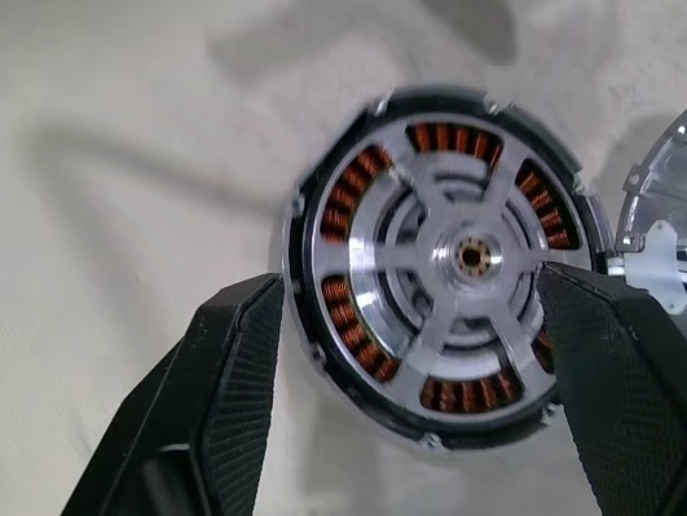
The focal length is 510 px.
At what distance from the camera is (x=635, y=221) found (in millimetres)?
139

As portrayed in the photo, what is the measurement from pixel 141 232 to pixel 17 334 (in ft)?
0.121

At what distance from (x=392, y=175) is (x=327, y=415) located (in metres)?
0.069

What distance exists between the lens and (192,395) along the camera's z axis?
6.6 cm

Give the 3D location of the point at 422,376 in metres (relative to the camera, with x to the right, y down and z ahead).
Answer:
(0.021, 0.032, 0.137)

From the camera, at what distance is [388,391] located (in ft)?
0.444

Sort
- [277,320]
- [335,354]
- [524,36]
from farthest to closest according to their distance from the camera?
[524,36], [335,354], [277,320]

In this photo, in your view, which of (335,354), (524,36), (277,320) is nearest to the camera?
(277,320)

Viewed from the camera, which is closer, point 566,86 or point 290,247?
point 290,247

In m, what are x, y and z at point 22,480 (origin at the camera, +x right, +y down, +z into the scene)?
(-0.073, 0.051, 0.120)

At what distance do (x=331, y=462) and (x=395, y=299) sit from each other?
0.046 meters

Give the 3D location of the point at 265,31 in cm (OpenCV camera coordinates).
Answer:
(-2.4, -6.9, 15.6)

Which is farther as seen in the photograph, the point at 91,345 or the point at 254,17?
the point at 254,17

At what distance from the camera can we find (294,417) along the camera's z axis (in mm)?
135

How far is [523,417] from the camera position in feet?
0.447

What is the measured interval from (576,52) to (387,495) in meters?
0.171

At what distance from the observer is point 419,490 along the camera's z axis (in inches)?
5.40

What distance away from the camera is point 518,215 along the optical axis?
147mm

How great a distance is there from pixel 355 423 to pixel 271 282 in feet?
0.171

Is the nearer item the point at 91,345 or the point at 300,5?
the point at 91,345

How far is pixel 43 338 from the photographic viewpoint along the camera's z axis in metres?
0.126

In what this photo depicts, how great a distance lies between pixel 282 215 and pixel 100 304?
0.170 ft

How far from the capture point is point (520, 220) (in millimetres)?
147
